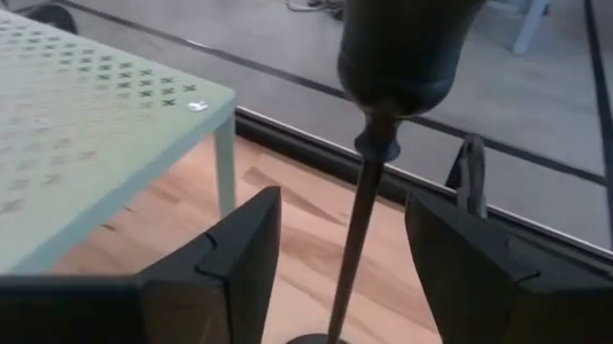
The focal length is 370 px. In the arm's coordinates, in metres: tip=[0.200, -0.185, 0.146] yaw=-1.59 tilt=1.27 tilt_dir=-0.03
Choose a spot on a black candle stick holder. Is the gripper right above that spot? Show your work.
Black candle stick holder: at (418, 0)
Going straight down, the gripper lands at: (330, 296)
Offset right in the picture ~ 0.004 m
Offset up in the picture ~ -0.014 m, ignoring height (the point only appears above the landing spot because of the viewpoint)
Picture right, in the arm's axes = (cos(yaw), sin(yaw)) = (cos(-1.59), sin(-1.59)) = (-0.019, -1.000)
Picture up, in the arm's axes = (-sin(yaw), cos(yaw)) = (1.000, -0.019)
Move = offset right * picture right + offset up * picture up = 0.004 * (-0.019, -1.000) + (-0.014) * (1.000, -0.019) = (-0.014, -0.004) m
Goal = tip + move = (0.200, -0.185) + (-0.014, -0.004) = (0.186, -0.189) m
Distance to move = sqrt((-0.014)**2 + (-0.004)**2) = 0.015 m
Lined up (within 0.02 m)? 0.015 < 0.02, so yes
